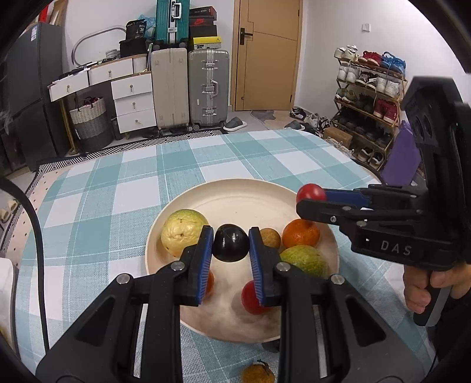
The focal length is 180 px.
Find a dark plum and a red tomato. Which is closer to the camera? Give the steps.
Dark plum: pixel (231, 245), depth: about 11.7 cm
Red tomato: pixel (250, 299), depth: about 14.4 cm
Compare the depths: 11.7 < 14.4
Answer: dark plum
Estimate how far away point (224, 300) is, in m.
0.164
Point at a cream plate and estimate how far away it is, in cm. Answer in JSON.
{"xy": [235, 185], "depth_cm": 28.1}
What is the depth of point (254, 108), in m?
2.511
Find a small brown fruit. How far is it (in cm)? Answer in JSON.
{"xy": [268, 237], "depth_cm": 19.8}
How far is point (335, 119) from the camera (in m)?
1.753
